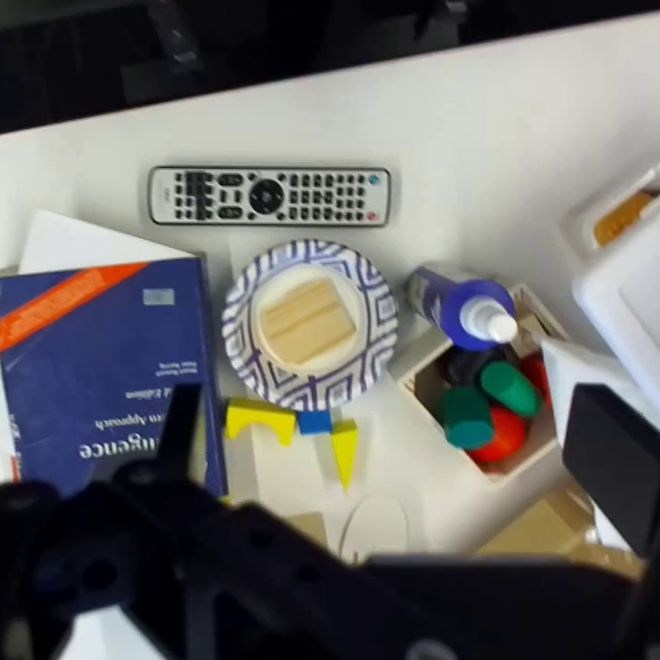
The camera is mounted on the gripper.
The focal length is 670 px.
For my lab report, what is the width of the paper plate at (381,321)? -> 15.4 centimeters
Checking: how far is the remote control at (271,196) from my camera right now? -> 58.8 centimeters
From where this photo was taken, how far away is the paper plate at (381,321)? -> 58.2 centimeters
